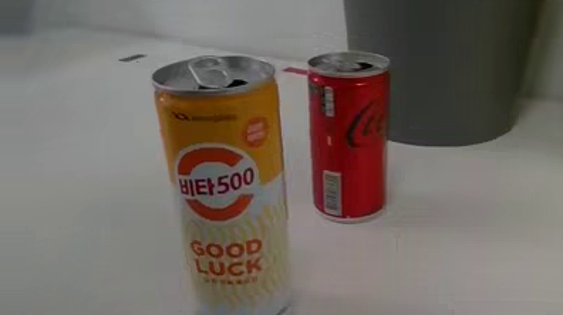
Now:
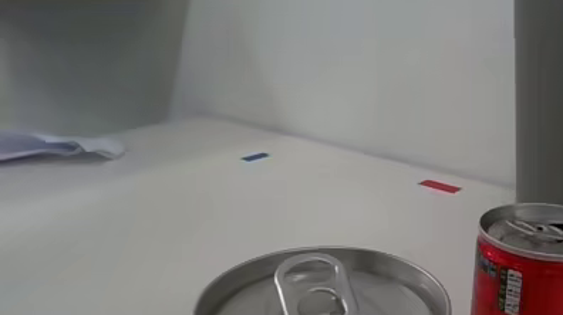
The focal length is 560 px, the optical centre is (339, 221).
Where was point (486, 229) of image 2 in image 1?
[313, 66]
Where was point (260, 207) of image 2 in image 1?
[146, 96]
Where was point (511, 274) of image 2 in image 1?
[326, 89]
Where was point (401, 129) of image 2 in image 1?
[262, 26]
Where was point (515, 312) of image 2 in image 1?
[331, 114]
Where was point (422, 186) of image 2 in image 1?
[285, 72]
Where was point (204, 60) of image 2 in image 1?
out of view
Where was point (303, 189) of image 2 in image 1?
hidden
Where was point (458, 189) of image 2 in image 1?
hidden
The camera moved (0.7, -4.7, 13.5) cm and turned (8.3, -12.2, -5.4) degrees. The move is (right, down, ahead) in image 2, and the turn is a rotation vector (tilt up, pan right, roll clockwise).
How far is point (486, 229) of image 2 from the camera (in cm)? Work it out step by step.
Match in image 1: (313, 66)
Lens distortion: small
With the camera's turn undone = (313, 66) rotated by (-8.3, 12.2, 5.4) degrees = (443, 153)
Disparity in y = 153 - 229 = -76 px
Pixels from centre = 153 - 221 = -68 px
Depth = (focal length · move down - pixels from centre · move ahead) / disparity = (560 · (-4.7) - (-68) · 13.5) / (-76) = (-2632 - (-918)) / (-76) = -1714 / (-76) = 22.6 cm
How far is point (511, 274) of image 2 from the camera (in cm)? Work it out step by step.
Match in image 1: (326, 89)
Lens distortion: small
With the camera's turn undone = (326, 89) rotated by (-8.3, 12.2, 5.4) degrees = (454, 176)
Disparity in y = 176 - 274 = -98 px
Pixels from centre = 176 - 221 = -45 px
Depth = (focal length · move down - pixels from centre · move ahead) / disparity = (560 · (-4.7) - (-45) · 13.5) / (-98) = (-2632 - (-607.5)) / (-98) = -2024.5 / (-98) = 20.7 cm
